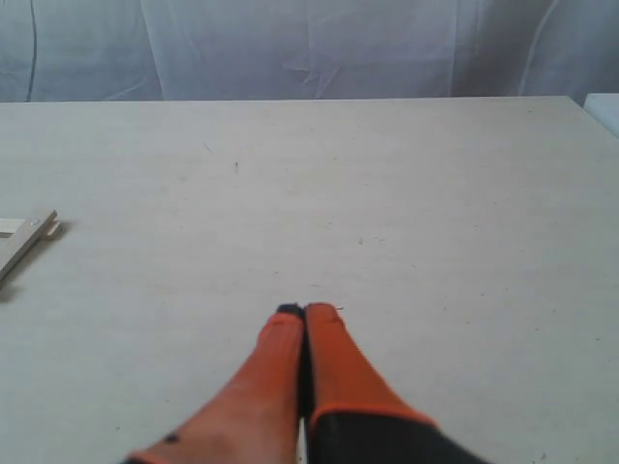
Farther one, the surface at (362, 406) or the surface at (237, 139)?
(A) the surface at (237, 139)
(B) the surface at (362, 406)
A

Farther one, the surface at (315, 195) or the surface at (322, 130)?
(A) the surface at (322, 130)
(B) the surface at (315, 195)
A

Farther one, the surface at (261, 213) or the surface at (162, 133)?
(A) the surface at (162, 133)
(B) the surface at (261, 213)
A

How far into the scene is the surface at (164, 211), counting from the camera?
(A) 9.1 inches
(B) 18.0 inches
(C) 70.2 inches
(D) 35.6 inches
B

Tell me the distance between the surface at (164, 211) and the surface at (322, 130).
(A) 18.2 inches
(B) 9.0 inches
B

